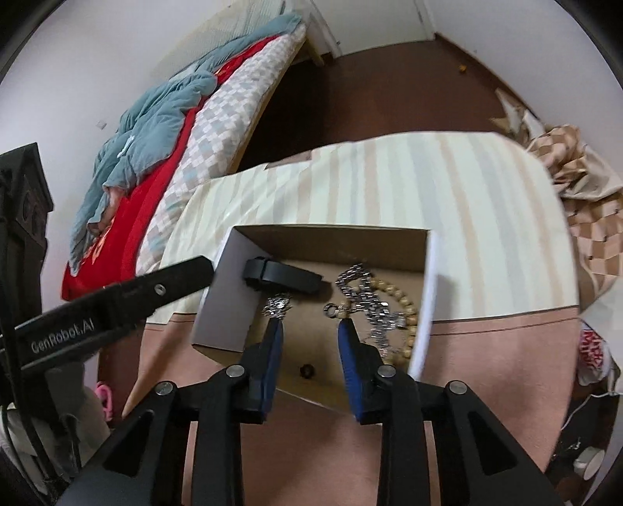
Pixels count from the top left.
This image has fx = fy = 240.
[INFO] closest to lens, the surface at (392, 74) or the surface at (127, 300): the surface at (127, 300)
[INFO] depth of the surface at (254, 193): 32.7 cm
[INFO] the surface at (437, 411) depth estimate: 6.4 cm
[INFO] depth to the surface at (452, 376): 14.9 cm
[INFO] measured depth of the surface at (302, 149): 107.2 cm
[INFO] the surface at (111, 257) depth from viewpoint: 41.6 cm
